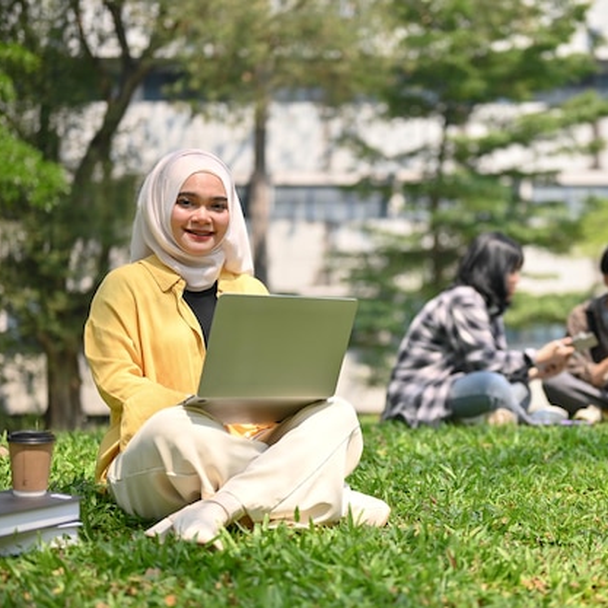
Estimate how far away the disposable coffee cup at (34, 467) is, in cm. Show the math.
Edges: (31, 430), (31, 496)
True span ≈ 17.2 cm
Apparent span = 496 - 430 = 66 px
Focal length ≈ 1090 px
Distance from the camera = focal length × true span / apparent span = 1090 × 17.2 / 66 = 284.1 cm
